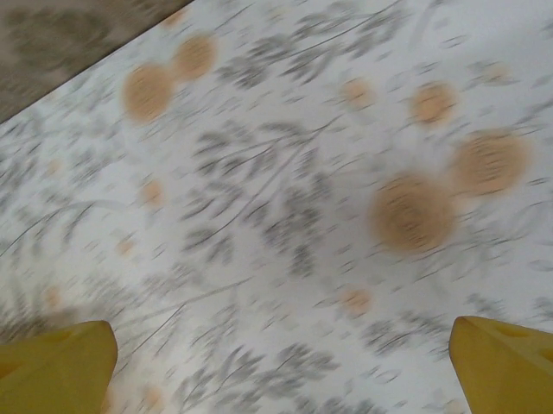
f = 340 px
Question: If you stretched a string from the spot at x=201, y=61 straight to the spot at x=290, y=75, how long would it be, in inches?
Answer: Close to 2.4 in.

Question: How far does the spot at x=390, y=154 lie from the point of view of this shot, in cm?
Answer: Roughly 17.0 cm from the viewpoint.

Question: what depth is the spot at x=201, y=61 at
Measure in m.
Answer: 0.209 m from the camera.

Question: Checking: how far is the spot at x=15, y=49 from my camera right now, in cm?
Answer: Approximately 20.9 cm.

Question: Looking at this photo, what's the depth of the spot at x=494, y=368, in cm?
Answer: It's about 7.6 cm away.

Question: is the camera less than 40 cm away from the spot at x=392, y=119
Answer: yes

